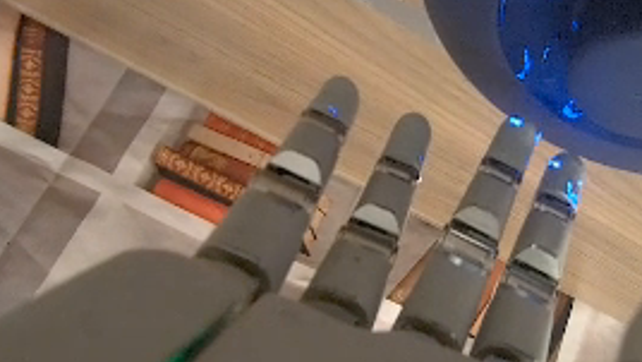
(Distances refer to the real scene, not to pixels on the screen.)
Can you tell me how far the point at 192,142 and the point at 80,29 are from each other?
112 millimetres

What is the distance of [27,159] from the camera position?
0.519m

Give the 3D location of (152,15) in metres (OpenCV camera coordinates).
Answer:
(-0.104, -0.101, 0.404)

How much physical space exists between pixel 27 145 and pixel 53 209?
0.187ft

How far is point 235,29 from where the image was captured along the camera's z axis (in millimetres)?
365

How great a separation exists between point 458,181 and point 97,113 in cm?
32.3

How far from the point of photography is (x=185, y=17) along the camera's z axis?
1.259ft

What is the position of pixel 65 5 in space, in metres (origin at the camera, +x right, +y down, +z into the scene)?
(-0.174, -0.116, 0.457)

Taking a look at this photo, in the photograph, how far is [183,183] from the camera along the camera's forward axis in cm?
51.4

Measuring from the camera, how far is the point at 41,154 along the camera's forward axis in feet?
1.711

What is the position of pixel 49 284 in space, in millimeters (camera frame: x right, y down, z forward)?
(-200, 76, 485)

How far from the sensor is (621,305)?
1.505ft

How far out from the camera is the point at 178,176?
0.516m

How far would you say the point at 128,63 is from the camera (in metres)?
0.505

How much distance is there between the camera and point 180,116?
532mm
